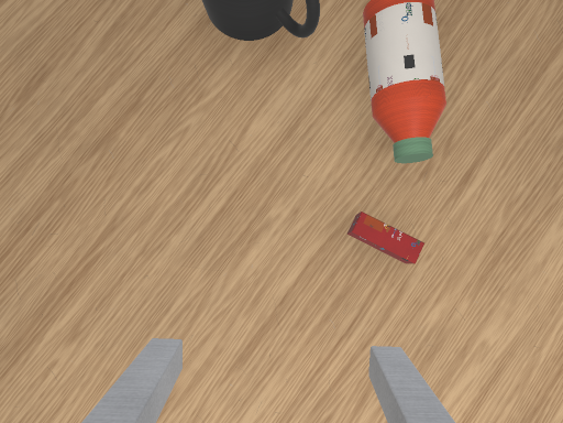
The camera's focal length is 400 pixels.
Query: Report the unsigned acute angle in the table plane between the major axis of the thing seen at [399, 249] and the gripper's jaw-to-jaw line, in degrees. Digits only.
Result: 25
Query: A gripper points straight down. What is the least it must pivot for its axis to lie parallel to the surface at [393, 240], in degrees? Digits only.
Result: 90
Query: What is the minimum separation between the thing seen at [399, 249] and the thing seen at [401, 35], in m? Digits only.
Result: 0.049
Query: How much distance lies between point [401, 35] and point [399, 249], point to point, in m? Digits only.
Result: 0.166
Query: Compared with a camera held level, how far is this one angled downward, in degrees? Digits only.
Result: 82
